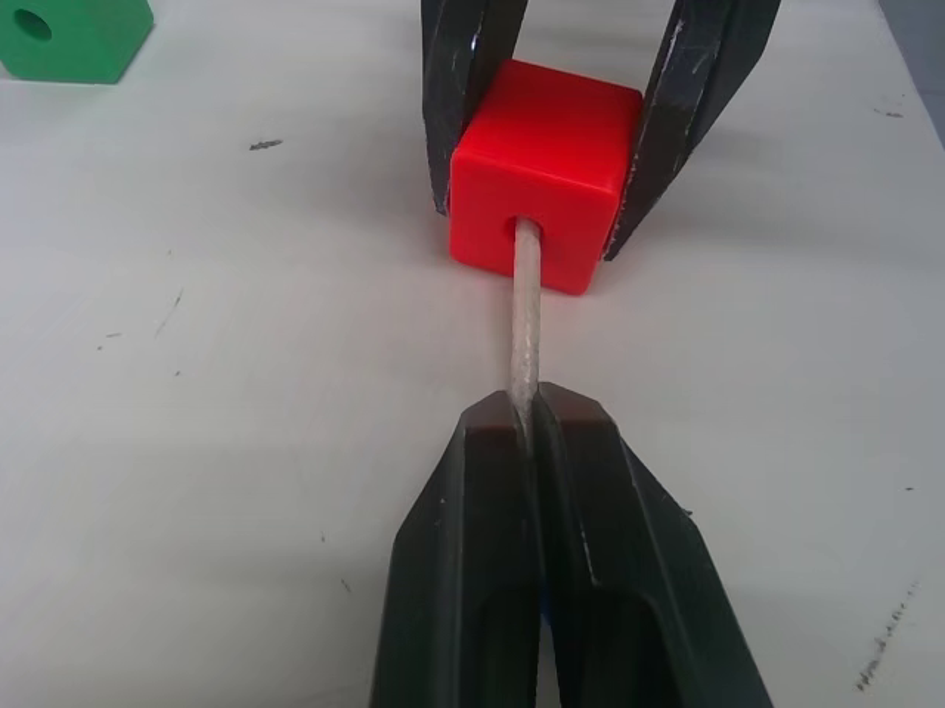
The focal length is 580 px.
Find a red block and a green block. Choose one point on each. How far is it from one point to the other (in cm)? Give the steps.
Red block: pixel (542, 154), depth ≈ 9.6 cm
Green block: pixel (53, 40), depth ≈ 13.8 cm
Offset across the image ≈ 12.0 cm
Depth offset = 13.8 - 9.6 = 4.2 cm
Distance = √(offset across the image² + depth offset²) = √(12.0² + 4.2²) = 12.7 cm
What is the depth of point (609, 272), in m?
0.118
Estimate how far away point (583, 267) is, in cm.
10.7
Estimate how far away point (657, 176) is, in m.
0.097
